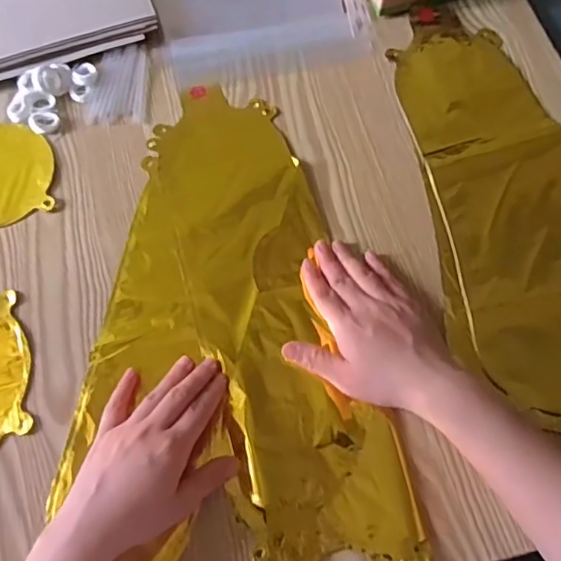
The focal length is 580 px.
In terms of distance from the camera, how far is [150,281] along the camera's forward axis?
0.484 meters

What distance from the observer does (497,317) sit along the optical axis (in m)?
0.466

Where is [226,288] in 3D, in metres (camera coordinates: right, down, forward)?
(-0.045, 0.007, 0.477)

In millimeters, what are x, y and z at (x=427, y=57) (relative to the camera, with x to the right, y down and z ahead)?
(141, -215, 563)

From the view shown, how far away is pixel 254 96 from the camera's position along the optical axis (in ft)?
1.816

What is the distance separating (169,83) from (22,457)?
0.363 meters

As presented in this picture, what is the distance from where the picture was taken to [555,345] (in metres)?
0.455

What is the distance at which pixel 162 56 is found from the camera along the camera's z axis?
574mm

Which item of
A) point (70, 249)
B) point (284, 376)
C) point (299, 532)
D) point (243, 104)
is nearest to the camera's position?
point (299, 532)

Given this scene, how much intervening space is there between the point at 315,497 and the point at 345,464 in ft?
0.106

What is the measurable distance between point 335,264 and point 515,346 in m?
0.153

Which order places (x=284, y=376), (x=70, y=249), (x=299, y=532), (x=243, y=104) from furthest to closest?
(x=243, y=104)
(x=70, y=249)
(x=284, y=376)
(x=299, y=532)

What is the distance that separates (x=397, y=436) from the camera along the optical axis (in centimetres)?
43.2

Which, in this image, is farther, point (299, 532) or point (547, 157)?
point (547, 157)

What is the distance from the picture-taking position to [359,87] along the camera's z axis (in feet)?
1.822

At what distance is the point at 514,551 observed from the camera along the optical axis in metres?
0.405

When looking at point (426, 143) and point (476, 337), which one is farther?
point (426, 143)

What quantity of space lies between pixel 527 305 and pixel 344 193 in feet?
0.577

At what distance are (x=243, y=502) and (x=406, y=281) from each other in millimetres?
214

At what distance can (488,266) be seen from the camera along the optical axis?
0.487 metres

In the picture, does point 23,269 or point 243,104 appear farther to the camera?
point 243,104

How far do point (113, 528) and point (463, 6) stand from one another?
1.880ft

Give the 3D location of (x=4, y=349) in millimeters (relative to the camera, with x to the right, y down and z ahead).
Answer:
(-224, 56, 460)
